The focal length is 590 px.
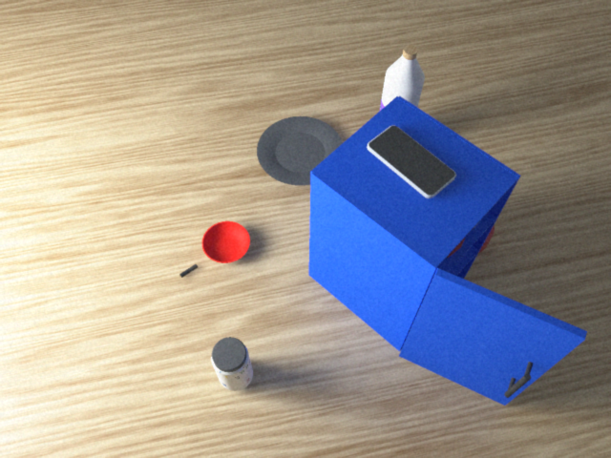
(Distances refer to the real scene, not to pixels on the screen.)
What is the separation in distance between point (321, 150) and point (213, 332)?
0.545 metres

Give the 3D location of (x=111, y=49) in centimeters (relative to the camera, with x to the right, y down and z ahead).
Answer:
(-55.9, -51.8, 170.8)

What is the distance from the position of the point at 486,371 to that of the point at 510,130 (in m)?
0.724

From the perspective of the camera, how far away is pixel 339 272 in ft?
3.963

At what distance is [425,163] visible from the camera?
39.62 inches

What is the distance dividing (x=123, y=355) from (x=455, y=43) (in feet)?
4.082

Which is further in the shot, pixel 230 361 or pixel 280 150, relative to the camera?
pixel 280 150

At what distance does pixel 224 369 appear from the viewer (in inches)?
43.26

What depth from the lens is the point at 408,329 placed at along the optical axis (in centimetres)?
115.0

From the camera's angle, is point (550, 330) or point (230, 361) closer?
point (550, 330)

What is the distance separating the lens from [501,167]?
1.013m

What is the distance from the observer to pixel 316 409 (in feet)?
3.934

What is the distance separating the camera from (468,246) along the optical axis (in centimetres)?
108.4

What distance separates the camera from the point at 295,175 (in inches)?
58.21

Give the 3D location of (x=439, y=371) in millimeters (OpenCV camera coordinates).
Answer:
(275, 293, 1217)

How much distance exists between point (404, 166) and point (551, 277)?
566 millimetres

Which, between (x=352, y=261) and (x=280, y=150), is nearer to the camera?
(x=352, y=261)
